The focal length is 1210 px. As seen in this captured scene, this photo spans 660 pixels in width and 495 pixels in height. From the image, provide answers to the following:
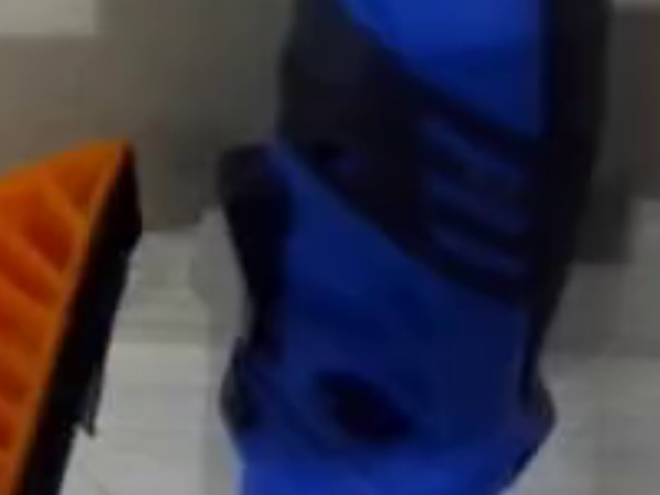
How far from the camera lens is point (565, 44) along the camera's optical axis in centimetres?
16.3

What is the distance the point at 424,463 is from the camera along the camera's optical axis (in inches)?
7.36

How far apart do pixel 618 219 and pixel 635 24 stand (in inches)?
1.51

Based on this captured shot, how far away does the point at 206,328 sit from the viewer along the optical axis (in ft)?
0.777

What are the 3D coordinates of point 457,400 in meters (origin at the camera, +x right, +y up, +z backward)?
(0.019, -0.023, -0.180)

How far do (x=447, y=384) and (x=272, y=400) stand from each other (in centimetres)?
2.8

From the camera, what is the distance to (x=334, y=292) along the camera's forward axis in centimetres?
17.1

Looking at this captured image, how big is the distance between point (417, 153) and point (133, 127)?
63 millimetres

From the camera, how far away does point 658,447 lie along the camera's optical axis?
241 mm

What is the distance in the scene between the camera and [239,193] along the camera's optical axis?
0.172 meters

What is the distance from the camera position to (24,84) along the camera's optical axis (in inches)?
7.70

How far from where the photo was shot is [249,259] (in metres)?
0.176

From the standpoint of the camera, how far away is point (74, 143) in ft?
0.660

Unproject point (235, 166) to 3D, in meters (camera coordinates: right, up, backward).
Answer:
(-0.013, 0.012, -0.174)

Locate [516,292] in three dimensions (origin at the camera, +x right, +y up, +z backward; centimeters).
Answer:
(2.7, -0.6, -17.5)
